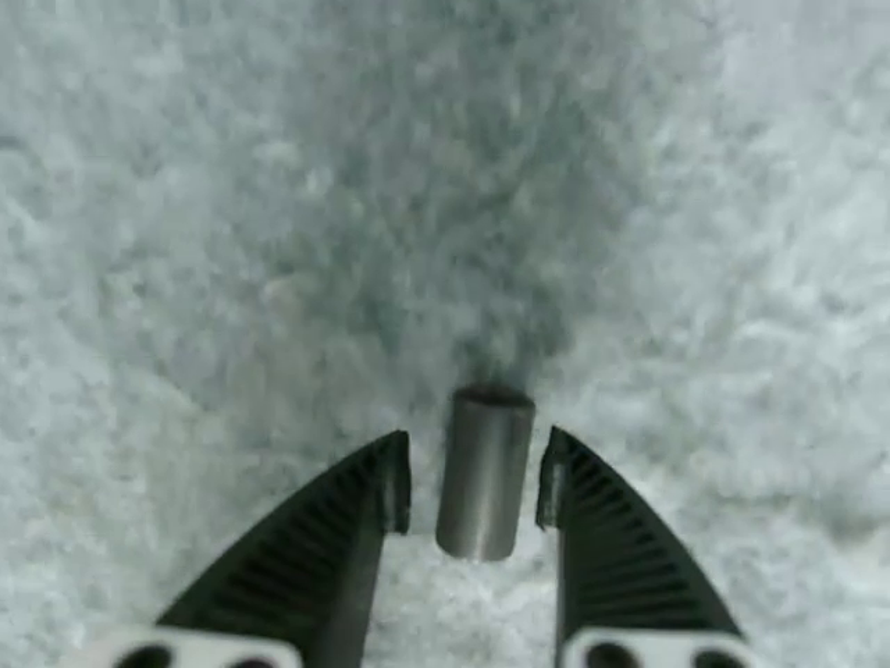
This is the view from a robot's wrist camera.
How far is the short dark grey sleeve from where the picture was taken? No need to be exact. 13cm
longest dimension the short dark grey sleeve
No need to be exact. 4cm
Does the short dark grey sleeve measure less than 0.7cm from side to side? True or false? false
